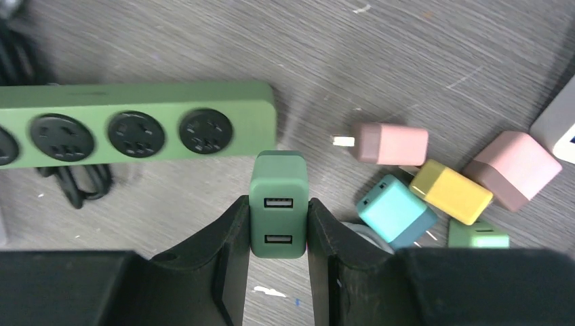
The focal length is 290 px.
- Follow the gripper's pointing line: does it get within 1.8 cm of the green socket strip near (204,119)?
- No.
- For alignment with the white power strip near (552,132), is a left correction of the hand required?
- No.
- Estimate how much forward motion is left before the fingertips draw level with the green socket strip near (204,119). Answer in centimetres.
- 5.6 cm along the approach axis.
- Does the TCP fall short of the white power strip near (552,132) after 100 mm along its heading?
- No.
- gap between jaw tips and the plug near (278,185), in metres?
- The gap is 0.029 m.
